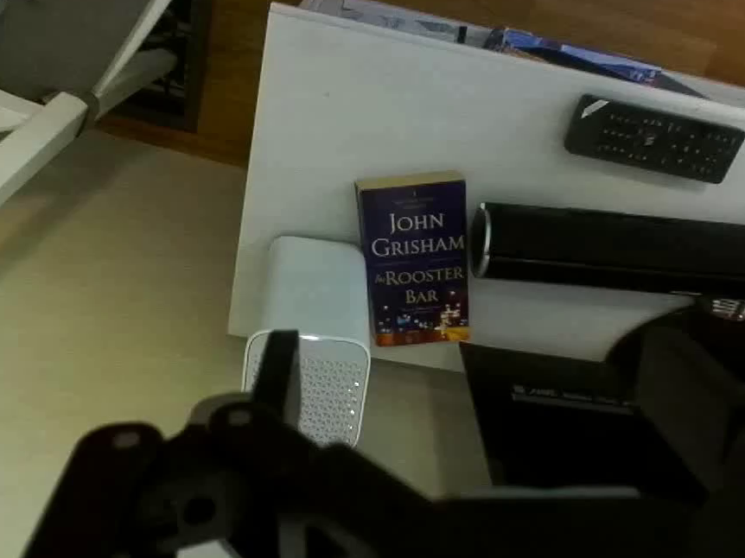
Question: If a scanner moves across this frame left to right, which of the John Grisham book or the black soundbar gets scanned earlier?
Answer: The John Grisham book.

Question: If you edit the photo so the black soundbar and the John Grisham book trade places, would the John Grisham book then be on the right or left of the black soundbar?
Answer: Right.

